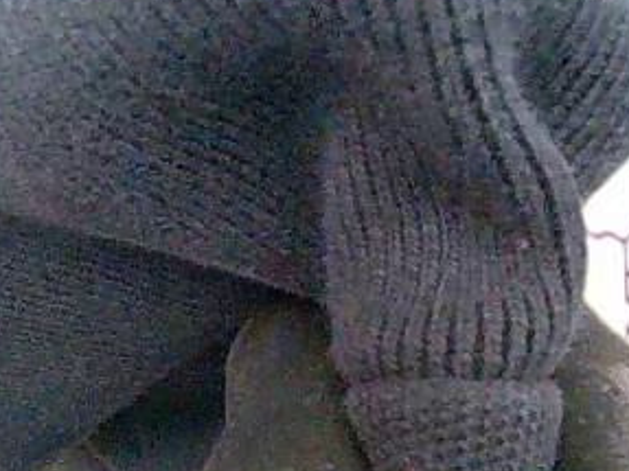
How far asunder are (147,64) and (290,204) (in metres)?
0.016

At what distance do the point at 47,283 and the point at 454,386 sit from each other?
4.8 centimetres

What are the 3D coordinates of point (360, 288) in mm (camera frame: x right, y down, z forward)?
(3, 4, 65)

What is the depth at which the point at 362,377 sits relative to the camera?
0.213 feet

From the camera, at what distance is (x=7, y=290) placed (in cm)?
9.1

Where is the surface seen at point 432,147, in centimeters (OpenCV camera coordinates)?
(0.8, -0.6, 6.1)

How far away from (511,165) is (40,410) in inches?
2.77

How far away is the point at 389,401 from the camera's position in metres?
0.062

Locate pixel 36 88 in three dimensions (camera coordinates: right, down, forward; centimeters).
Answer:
(-2.1, -1.1, 6.6)

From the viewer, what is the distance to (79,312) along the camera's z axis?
0.309 ft

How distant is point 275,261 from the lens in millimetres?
76

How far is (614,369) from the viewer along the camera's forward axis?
68 mm

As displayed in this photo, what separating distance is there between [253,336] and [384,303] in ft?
0.062

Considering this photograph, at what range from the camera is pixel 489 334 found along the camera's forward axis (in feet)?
0.201

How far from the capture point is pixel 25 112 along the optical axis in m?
0.068

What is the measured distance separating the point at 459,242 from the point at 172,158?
0.023 metres

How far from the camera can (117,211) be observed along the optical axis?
0.074m
